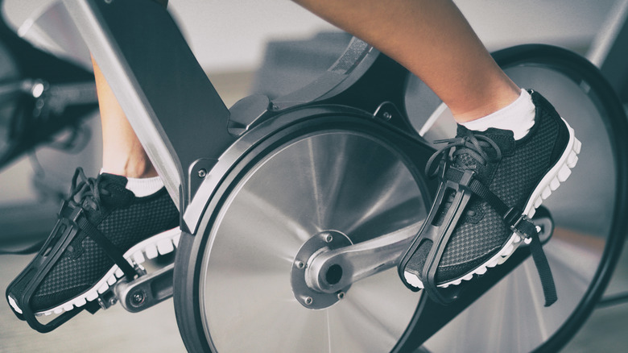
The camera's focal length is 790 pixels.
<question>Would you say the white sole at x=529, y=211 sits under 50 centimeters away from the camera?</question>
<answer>No.</answer>
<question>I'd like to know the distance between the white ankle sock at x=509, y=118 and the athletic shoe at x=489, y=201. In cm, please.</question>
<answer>Approx. 9.8 centimeters.</answer>
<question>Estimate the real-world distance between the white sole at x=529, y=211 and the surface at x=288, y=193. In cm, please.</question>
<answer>Approx. 27.6 centimeters.</answer>
